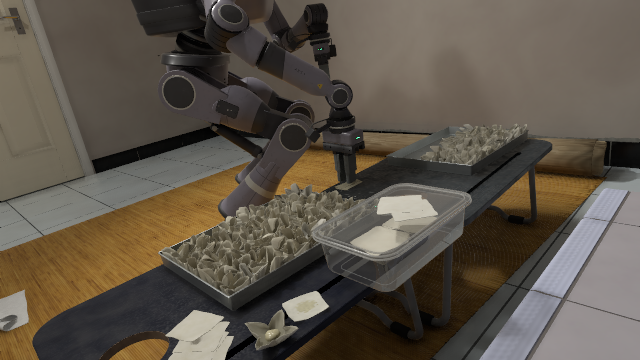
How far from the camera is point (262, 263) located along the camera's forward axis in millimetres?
673

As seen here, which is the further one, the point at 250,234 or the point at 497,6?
the point at 497,6

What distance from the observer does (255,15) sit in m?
1.211

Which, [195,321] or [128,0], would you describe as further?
[128,0]

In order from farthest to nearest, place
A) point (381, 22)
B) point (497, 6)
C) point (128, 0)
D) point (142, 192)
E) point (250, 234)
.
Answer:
point (128, 0)
point (142, 192)
point (381, 22)
point (497, 6)
point (250, 234)

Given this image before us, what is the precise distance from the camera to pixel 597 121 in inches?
61.24

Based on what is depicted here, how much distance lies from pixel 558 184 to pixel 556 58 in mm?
495

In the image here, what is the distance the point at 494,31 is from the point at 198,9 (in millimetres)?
1195

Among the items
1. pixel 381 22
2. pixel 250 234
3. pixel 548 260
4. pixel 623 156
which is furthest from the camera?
pixel 381 22

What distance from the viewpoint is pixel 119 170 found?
9.260 feet

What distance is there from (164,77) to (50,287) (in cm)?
79.0

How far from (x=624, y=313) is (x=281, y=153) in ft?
2.913

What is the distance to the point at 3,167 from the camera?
248.4 cm

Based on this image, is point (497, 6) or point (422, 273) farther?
point (497, 6)

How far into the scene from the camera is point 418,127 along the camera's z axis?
2.115 m

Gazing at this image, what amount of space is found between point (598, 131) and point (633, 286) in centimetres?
111.5

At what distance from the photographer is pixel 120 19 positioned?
283.7 cm

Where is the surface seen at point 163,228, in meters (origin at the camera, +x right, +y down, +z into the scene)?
(-0.635, 0.197, 1.674)

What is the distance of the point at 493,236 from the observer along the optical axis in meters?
1.207

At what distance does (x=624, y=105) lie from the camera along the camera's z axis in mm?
1481

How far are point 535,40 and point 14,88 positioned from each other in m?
2.814

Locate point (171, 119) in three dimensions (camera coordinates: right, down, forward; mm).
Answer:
(-1143, -466, 3176)

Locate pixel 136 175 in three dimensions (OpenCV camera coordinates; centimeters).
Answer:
(-116.1, -2.8, 261.1)
